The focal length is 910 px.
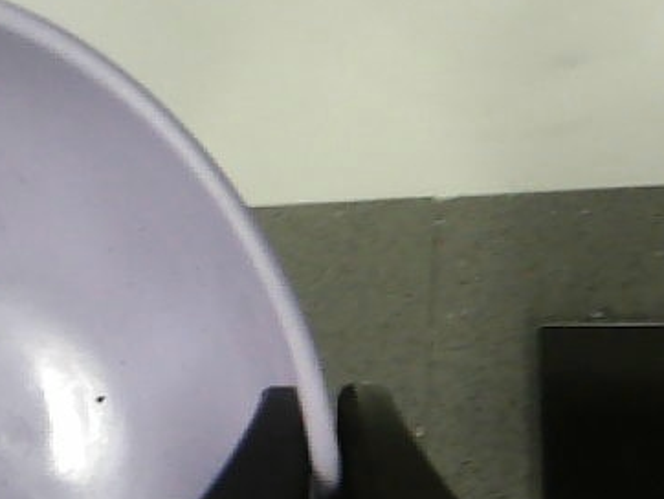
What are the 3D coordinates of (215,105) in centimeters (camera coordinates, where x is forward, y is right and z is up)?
(56.5, -7.1, 8.9)

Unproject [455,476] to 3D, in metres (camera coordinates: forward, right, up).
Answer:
(0.471, 0.064, -0.115)

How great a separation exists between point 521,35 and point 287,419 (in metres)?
0.415

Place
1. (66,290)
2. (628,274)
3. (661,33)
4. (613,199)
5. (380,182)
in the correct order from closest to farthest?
(66,290)
(661,33)
(628,274)
(613,199)
(380,182)

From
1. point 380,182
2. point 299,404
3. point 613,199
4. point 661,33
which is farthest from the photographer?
point 380,182

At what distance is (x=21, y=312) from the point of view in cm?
15.7

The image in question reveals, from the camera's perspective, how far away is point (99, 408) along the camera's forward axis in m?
0.156

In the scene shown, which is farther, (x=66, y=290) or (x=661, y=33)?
(x=661, y=33)

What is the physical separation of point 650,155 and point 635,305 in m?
0.093

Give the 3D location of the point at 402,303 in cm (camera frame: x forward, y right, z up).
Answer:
(54.7, 4.3, -3.2)

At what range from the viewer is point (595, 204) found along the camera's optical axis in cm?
55.7

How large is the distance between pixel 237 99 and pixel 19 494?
422 mm

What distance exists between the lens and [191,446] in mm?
148

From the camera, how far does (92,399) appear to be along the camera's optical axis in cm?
15.7

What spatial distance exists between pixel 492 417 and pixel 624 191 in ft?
0.558

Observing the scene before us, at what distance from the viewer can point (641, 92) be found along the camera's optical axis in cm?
50.3

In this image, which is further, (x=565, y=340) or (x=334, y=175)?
(x=334, y=175)

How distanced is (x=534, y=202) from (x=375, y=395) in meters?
0.472

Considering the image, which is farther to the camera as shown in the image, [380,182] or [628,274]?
[380,182]

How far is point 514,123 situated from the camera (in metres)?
0.535

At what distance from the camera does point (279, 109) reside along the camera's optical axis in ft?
1.830

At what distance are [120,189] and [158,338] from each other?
0.085 ft

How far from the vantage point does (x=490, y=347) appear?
51.3 cm
